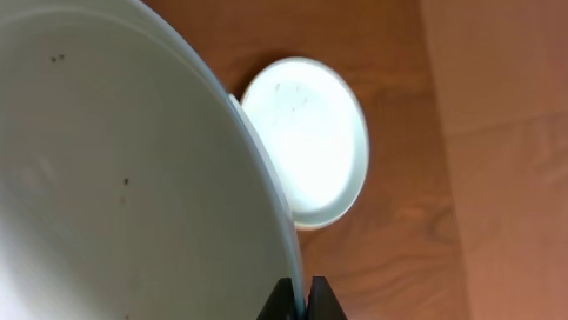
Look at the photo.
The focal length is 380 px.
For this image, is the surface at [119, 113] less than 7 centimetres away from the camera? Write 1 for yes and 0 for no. 0
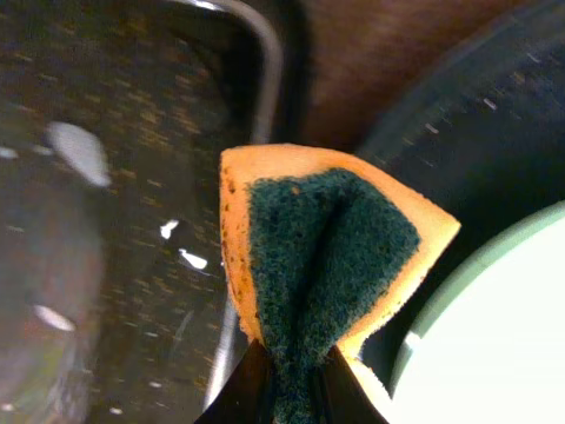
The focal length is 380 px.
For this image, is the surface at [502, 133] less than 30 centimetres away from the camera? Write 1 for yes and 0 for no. 1
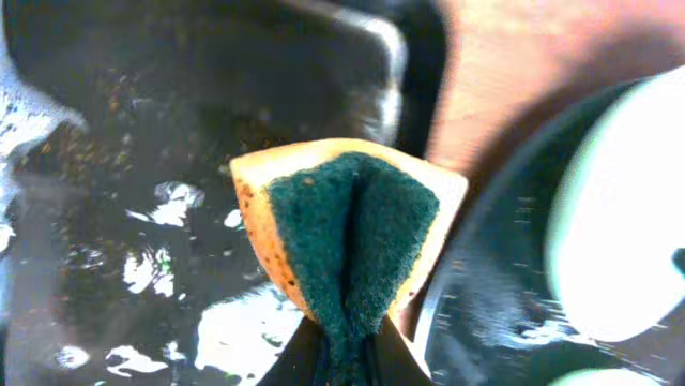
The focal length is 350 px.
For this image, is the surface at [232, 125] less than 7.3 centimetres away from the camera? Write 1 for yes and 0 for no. 0
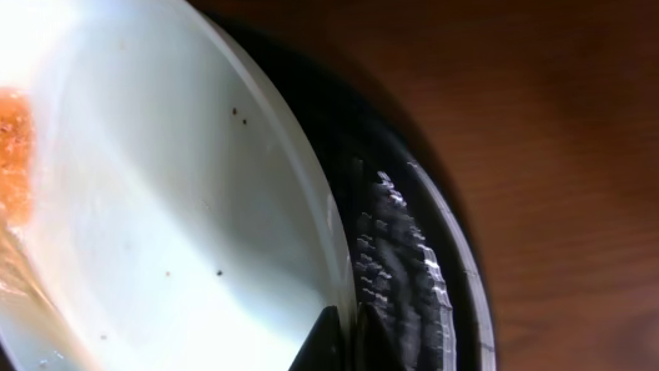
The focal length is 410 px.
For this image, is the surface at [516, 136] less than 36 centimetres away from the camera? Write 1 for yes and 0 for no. 1
